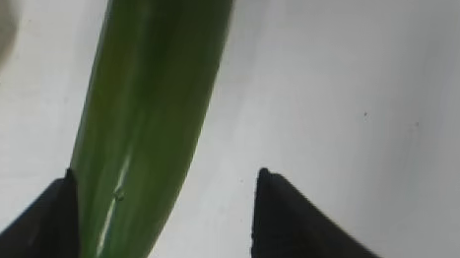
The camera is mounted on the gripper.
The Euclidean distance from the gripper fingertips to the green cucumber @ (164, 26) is 0.074 metres.
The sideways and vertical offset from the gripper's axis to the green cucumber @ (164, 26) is 0.002 metres to the right and 0.027 metres up.
